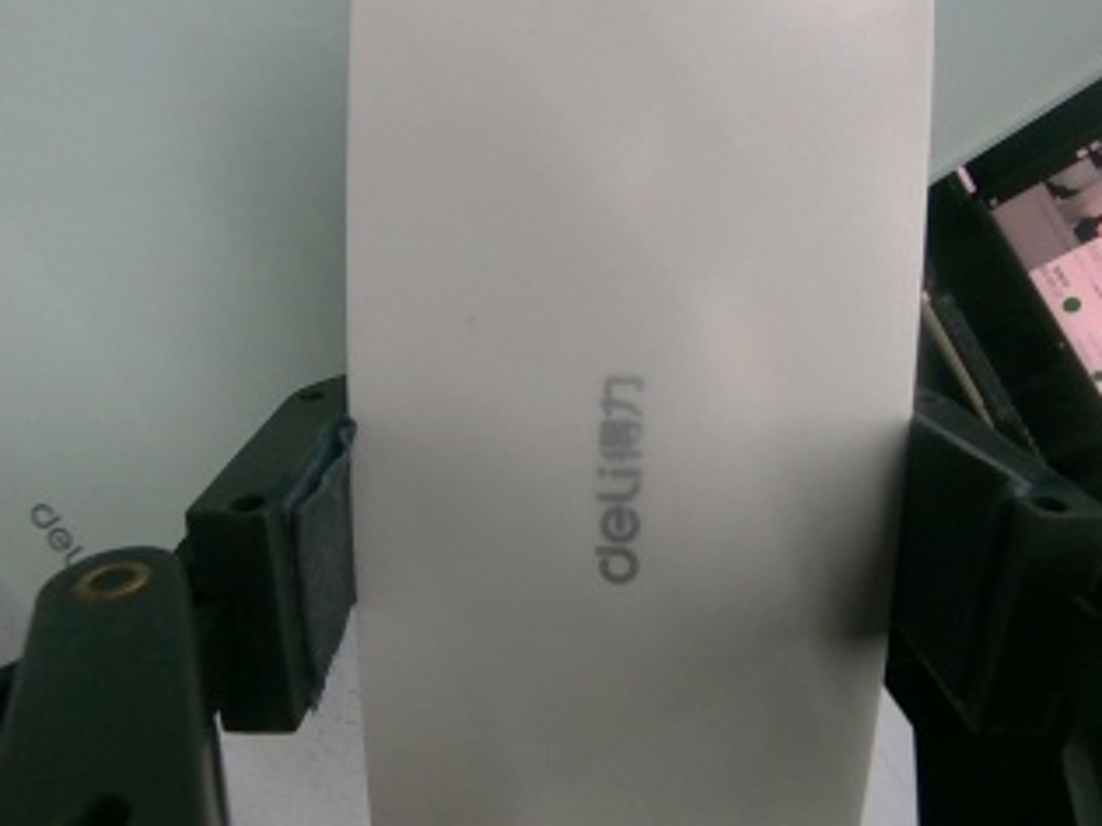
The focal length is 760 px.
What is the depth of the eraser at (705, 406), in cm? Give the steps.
Physical size ≈ 6.3 cm
Edge pixels: (355, 406), (911, 406)
Apparent size = 911 − 355 = 556 px
Depth = focal length × physical size ÷ apparent size = 760 × 6.3 ÷ 556 = 8.6 cm
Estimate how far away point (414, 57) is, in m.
0.084
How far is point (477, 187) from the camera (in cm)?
8.4
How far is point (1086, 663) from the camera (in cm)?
6.9
